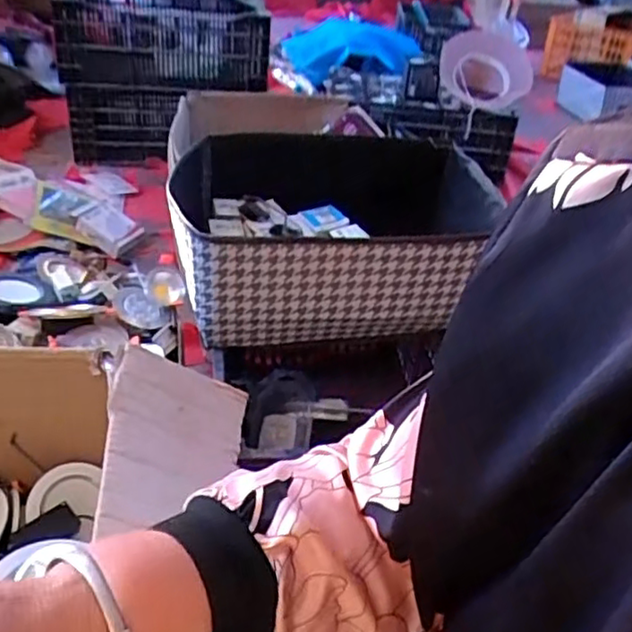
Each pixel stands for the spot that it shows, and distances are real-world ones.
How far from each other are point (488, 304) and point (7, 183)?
1853 mm

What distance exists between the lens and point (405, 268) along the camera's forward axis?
82.9 centimetres

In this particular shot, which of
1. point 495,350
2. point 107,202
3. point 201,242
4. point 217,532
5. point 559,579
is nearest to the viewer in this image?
point 559,579

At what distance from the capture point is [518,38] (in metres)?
2.266

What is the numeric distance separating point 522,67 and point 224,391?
1.905m

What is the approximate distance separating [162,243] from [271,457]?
1077 millimetres

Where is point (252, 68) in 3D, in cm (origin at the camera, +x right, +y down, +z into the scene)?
(-18.6, -73.0, 193.8)

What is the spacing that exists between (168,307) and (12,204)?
3.525ft

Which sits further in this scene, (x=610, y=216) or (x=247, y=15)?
(x=247, y=15)

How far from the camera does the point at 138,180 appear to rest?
2040 millimetres

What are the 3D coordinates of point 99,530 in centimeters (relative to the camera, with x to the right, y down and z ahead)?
(-17.7, 17.5, 53.6)

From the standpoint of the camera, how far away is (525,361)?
25.6 centimetres

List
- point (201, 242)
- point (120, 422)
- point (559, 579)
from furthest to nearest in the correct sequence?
point (201, 242) → point (120, 422) → point (559, 579)

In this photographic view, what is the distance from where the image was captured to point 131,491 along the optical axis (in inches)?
22.65

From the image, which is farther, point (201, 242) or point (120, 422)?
point (201, 242)

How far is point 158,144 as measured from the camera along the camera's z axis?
224.3cm

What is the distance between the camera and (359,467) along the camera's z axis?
1.140ft

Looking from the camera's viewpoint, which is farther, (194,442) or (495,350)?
(194,442)

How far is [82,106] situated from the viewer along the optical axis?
2208 millimetres

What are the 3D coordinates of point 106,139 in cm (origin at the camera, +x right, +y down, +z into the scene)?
(-70.0, -58.9, 219.1)

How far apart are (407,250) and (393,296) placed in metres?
0.069

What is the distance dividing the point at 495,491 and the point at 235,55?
1951mm

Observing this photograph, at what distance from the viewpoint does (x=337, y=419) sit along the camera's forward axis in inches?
42.18
